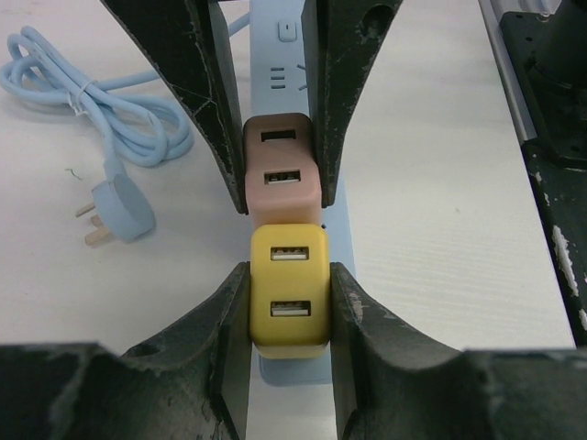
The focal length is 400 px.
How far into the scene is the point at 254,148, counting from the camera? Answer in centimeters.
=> 14.1 cm or so.
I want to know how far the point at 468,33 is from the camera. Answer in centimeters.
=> The camera is 37.4 cm from the point at 468,33.
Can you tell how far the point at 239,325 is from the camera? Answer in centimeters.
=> 8.9 cm or so.
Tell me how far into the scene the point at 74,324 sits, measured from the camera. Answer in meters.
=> It's 0.207 m away.
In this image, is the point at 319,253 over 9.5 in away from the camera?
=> No.
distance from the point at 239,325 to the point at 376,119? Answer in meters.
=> About 0.246 m.
